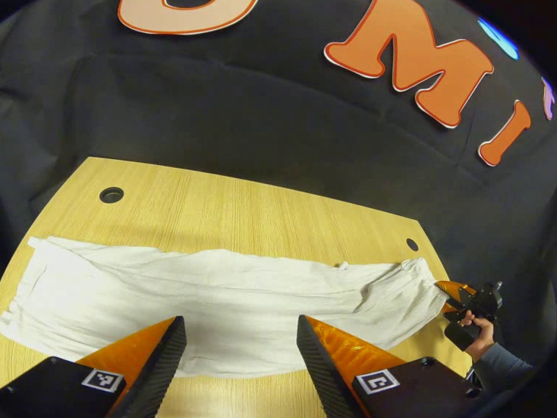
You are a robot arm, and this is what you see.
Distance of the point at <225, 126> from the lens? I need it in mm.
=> 461 mm
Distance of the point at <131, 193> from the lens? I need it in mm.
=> 452 mm
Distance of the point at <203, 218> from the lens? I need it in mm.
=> 476 mm
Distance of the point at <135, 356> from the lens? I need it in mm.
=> 72 mm
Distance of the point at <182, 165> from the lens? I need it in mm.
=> 543 mm
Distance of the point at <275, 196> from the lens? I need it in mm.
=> 625 mm
